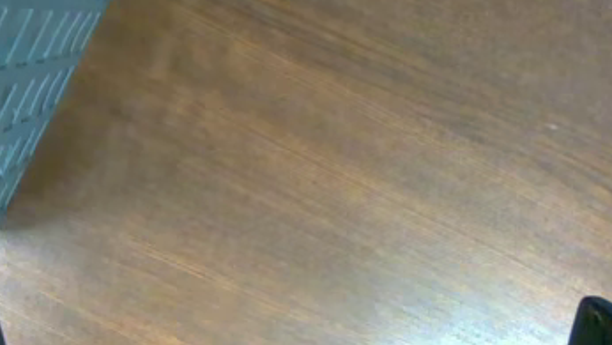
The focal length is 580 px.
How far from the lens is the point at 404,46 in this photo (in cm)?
38.4

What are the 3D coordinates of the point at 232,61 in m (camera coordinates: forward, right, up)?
(0.385, -0.050, 0.076)

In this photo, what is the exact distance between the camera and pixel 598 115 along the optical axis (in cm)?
39.3

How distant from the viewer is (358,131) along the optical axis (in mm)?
395

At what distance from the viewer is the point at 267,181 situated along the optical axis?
40.1cm

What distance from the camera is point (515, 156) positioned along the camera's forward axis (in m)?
0.398

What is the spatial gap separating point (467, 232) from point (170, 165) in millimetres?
213

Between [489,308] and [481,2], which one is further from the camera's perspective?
[489,308]

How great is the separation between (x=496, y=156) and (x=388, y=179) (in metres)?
0.076

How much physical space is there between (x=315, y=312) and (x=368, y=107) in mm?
151

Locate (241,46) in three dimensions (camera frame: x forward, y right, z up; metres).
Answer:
(0.383, -0.044, 0.085)

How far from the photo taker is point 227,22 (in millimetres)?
380

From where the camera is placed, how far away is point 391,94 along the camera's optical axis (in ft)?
1.279

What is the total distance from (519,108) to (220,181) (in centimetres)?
21.1

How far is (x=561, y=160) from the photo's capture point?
1.307 feet

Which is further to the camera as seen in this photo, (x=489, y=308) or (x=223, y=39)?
(x=489, y=308)

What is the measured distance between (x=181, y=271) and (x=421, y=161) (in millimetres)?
186

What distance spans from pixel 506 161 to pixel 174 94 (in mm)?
233

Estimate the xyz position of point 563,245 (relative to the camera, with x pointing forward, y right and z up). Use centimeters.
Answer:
(41.0, 18.0, -5.0)

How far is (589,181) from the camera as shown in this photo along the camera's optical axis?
0.401 metres
